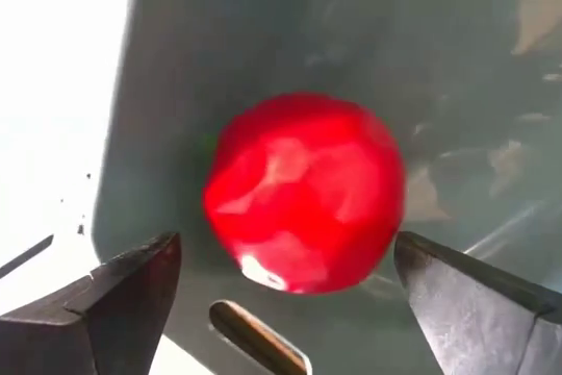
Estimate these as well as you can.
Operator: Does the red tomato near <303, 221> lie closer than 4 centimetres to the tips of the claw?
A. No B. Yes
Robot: B
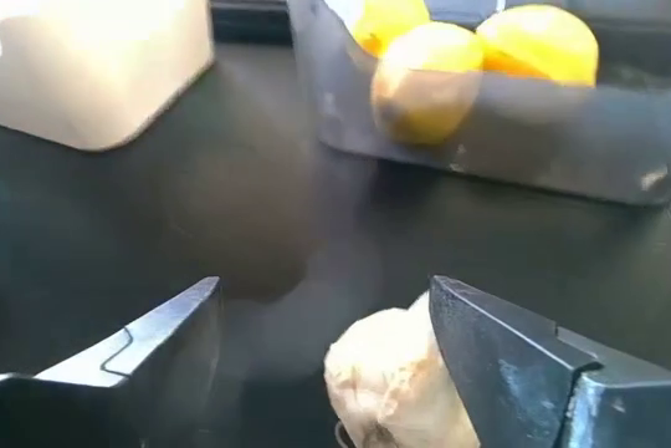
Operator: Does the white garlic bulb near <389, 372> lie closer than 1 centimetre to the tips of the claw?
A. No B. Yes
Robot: A
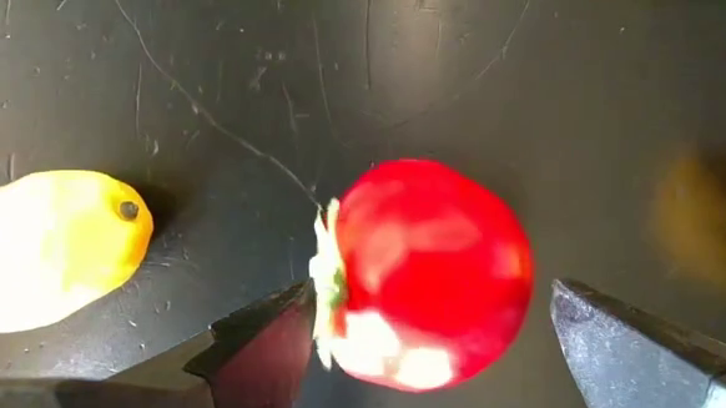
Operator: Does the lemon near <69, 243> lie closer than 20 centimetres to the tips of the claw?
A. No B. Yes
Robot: B
